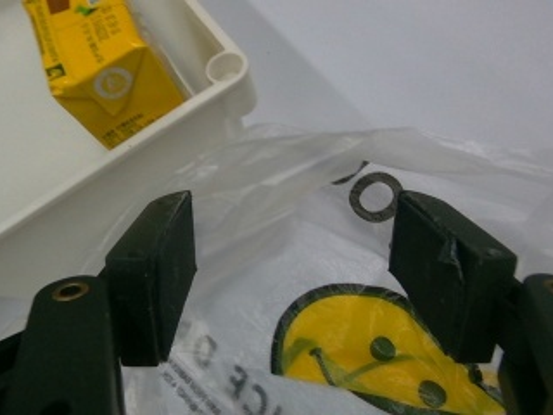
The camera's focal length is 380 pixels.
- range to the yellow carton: 5.3 in.
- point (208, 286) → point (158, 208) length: 4.8 in.
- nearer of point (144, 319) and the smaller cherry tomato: Not in view.
